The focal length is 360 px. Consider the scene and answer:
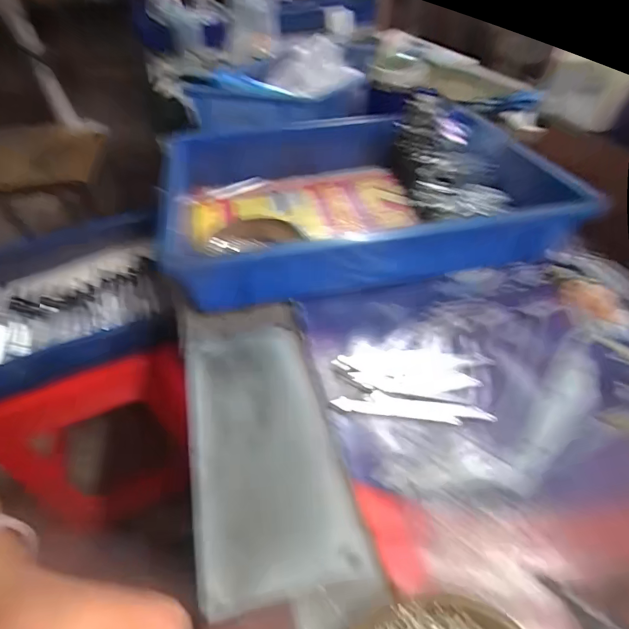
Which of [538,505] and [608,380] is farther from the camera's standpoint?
[608,380]

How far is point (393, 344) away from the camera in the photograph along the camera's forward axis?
0.340 m

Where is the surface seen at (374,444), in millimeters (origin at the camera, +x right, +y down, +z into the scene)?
(45, 98, 274)

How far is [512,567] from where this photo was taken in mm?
222

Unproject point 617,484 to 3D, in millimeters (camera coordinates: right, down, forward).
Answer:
(209, 117, 249)

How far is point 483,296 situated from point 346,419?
0.669ft

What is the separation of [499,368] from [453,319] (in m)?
0.064

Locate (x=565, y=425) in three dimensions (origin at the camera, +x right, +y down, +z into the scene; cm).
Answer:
(19.6, 8.6, 28.2)

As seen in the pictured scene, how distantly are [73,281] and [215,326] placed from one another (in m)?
0.326

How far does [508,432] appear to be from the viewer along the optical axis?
0.280 metres

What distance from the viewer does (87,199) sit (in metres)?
1.189

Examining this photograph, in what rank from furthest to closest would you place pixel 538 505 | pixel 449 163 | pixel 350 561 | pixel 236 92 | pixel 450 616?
pixel 236 92 → pixel 449 163 → pixel 538 505 → pixel 350 561 → pixel 450 616

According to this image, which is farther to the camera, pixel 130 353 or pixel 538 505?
pixel 130 353

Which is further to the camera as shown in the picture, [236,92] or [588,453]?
[236,92]

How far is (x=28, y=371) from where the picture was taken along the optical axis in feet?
1.542

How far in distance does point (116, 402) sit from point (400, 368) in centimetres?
46.6

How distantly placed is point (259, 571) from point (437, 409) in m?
0.169

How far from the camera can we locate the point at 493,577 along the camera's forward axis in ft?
0.717

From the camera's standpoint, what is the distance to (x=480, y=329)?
0.347 meters

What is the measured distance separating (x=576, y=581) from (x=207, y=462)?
0.782ft

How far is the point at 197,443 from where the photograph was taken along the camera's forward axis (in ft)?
0.858

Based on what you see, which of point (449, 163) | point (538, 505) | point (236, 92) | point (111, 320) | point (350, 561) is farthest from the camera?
point (236, 92)

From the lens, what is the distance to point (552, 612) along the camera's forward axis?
8.09 inches
